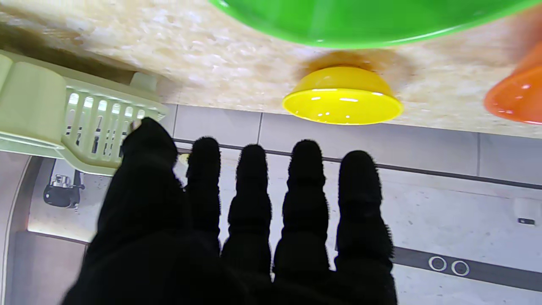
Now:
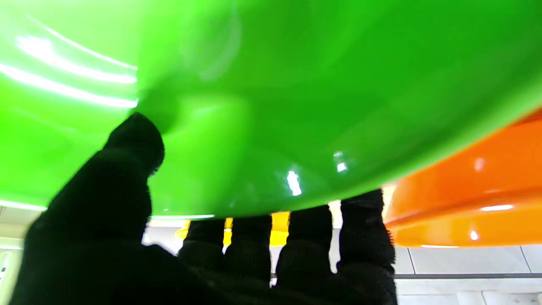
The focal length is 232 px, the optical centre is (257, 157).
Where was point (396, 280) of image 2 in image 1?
[453, 178]
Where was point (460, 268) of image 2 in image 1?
[526, 178]
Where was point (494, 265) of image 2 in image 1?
out of view
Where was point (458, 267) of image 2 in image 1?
[524, 176]
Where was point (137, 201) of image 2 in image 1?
on the gripper
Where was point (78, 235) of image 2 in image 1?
on the gripper
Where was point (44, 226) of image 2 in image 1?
on the gripper
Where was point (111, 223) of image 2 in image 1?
on the gripper
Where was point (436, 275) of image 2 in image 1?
[496, 180]
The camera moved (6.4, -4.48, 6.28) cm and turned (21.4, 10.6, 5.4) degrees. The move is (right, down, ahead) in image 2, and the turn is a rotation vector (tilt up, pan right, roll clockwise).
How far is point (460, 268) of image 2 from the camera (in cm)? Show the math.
In image 1: (526, 178)
Lens distortion: too large to triangulate
Depth ≈ 46.7 cm
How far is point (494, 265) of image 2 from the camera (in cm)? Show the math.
In image 1: out of view, so can't triangulate
Depth ≈ 46.4 cm
